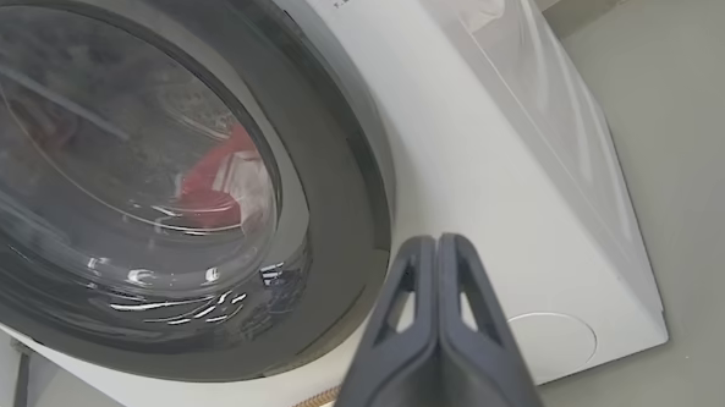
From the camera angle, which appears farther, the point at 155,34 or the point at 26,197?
the point at 26,197

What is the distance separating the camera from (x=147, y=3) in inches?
13.53

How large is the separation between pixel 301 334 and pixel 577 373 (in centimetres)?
25.8

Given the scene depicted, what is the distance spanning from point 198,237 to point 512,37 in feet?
1.21

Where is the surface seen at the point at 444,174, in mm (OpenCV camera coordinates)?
(59, -21, 425)

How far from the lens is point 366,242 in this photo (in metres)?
0.42

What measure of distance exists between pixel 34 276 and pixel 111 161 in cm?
12.2

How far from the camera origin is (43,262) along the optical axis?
56.9 cm

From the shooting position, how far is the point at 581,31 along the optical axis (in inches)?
39.75

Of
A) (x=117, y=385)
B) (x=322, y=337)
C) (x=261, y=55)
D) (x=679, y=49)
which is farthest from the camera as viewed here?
(x=679, y=49)

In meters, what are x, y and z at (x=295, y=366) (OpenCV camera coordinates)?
(-0.058, 0.142, 0.543)

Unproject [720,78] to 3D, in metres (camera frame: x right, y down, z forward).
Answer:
(0.467, -0.161, 0.721)

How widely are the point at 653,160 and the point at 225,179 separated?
500mm

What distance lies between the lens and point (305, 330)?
1.640 ft

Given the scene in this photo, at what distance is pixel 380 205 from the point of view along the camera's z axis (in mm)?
401

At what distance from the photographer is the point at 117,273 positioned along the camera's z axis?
22.69 inches

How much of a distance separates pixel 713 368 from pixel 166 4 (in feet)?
1.66

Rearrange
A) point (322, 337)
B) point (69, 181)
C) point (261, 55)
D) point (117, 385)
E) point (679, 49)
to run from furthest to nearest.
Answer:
point (679, 49) > point (117, 385) > point (69, 181) > point (322, 337) > point (261, 55)

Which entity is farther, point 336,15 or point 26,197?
point 26,197

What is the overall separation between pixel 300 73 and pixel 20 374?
1726 millimetres

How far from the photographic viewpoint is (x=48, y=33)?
0.44 meters

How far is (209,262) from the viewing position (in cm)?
58.8

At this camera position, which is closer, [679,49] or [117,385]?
[117,385]
